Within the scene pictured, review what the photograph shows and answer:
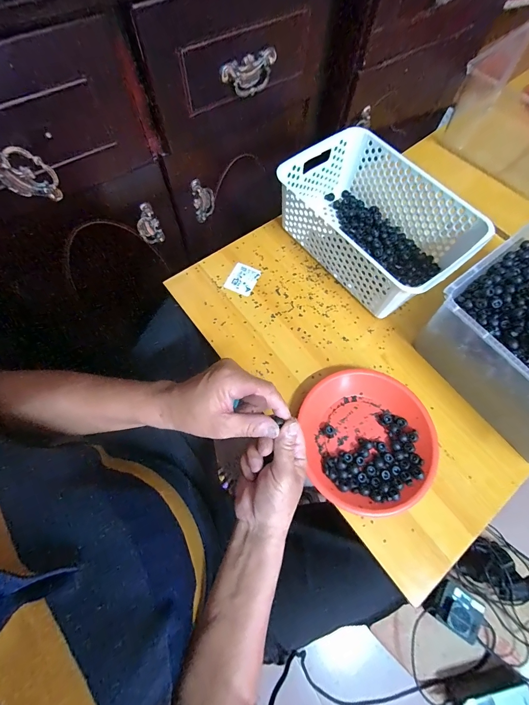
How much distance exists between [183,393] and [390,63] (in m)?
0.660

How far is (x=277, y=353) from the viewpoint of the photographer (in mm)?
492

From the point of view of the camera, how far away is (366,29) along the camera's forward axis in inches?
18.06

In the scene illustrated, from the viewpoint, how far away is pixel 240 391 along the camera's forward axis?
0.299 m

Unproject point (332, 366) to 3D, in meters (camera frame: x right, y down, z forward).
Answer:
(0.110, 0.023, 0.485)

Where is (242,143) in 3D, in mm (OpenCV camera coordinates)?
(-38, -363, 521)

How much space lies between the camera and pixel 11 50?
286 mm

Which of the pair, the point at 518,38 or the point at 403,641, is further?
the point at 518,38

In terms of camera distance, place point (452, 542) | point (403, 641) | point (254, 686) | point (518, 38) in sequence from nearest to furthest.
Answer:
point (254, 686), point (452, 542), point (403, 641), point (518, 38)

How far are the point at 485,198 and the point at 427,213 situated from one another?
0.848ft

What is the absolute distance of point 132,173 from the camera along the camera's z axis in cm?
46.2

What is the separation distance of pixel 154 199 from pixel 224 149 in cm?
14.7

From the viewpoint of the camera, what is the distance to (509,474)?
433 millimetres

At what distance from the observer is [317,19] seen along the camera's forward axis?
0.430 m

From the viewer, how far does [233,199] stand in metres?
0.597

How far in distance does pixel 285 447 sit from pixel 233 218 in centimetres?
50.0

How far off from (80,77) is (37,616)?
19.38 inches

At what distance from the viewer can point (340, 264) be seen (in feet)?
1.643

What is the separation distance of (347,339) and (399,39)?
0.504 m

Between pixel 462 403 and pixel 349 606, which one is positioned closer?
pixel 349 606

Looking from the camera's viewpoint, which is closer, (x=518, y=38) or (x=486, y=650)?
(x=486, y=650)

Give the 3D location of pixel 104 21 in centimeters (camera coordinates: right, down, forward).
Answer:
(-16.4, -34.0, 30.7)

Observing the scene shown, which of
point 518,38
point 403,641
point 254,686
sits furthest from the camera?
point 518,38
